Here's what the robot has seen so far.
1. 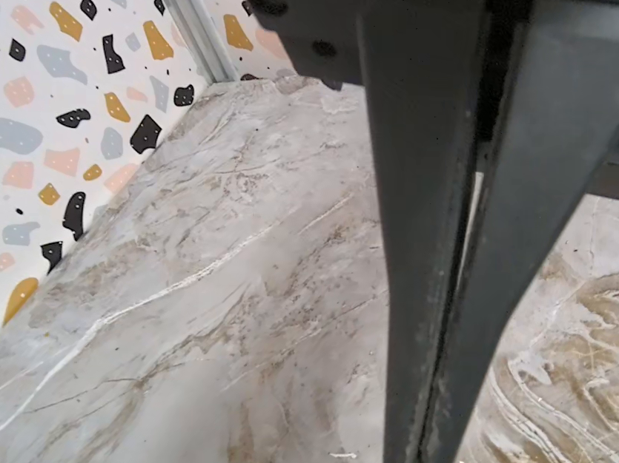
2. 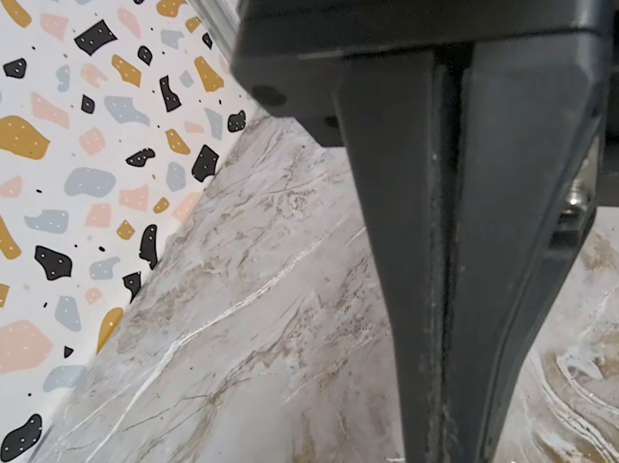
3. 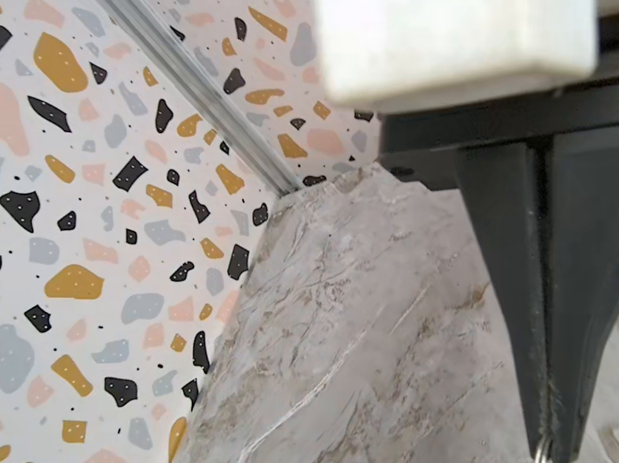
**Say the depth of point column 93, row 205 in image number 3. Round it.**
approximately 67cm

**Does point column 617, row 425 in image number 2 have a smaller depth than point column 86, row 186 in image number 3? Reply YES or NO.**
YES

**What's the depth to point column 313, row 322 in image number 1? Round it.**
approximately 40cm

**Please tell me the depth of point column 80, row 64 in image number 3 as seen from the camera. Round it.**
approximately 71cm

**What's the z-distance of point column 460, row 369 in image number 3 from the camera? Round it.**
approximately 43cm

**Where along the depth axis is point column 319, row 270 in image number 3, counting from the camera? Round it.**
approximately 67cm

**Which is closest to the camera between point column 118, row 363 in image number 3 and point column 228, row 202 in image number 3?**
point column 118, row 363 in image number 3

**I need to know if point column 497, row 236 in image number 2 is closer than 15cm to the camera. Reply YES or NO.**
YES

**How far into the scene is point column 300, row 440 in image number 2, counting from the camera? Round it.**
approximately 37cm

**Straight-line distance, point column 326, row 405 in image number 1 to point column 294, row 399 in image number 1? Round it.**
approximately 3cm

